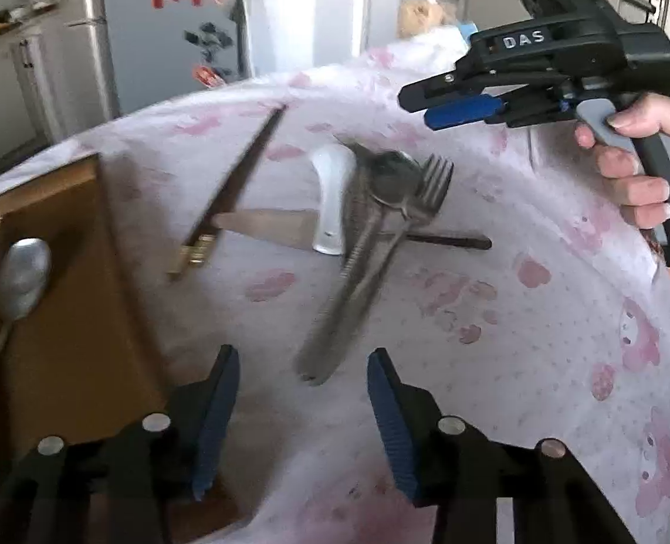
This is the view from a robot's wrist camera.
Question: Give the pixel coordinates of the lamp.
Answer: Not in frame.

Question: Point 6,373 vs point 594,277: is the first one farther from the camera? (yes/no)
Answer: No.

Question: Point to a knife.
Answer: 267,227

Question: From this vantage point, how far off is point 113,209? [centimeters]
Answer: 22.6

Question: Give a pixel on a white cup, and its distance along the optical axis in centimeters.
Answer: White cup not found.

